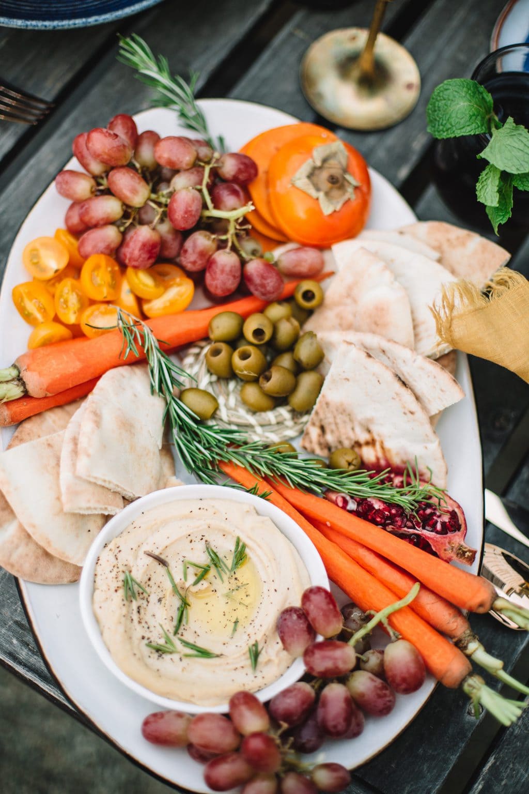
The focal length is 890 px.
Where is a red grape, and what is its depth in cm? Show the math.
Pixel: (404, 667)
Edges: (395, 640), (411, 691)
Apparent span = √((411 - 395)² + (691 - 640)²) = 53 px
Actual span ≈ 2.6 cm
Distance from the camera = focal length × actual span / apparent span = 890 × 2.6 / 53 = 43.7 cm
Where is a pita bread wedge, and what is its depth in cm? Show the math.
Pixel: (373, 417)
Edges: (325, 380), (446, 472)
Apparent span = √((446 - 325)² + (472 - 380)²) = 152 px
Actual span ≈ 8.2 cm
Distance from the camera = focal length × actual span / apparent span = 890 × 8.2 / 152 = 48.0 cm
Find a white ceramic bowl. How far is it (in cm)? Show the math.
Pixel: (172, 497)
Edges: (87, 628), (300, 530)
Apparent span = √((300 - 87)² + (628 - 530)²) = 234 px
Actual span ≈ 11.8 cm
Distance from the camera = focal length × actual span / apparent span = 890 × 11.8 / 234 = 44.9 cm
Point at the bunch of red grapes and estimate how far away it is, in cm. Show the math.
Pixel: (170, 209)
Edges: (75, 154), (308, 275)
Apparent span = √((308 - 75)² + (275 - 154)²) = 263 px
Actual span ≈ 14.6 cm
Distance from the camera = focal length × actual span / apparent span = 890 × 14.6 / 263 = 49.4 cm
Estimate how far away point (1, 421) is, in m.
0.472
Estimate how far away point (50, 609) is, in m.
0.455
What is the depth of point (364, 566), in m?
0.470
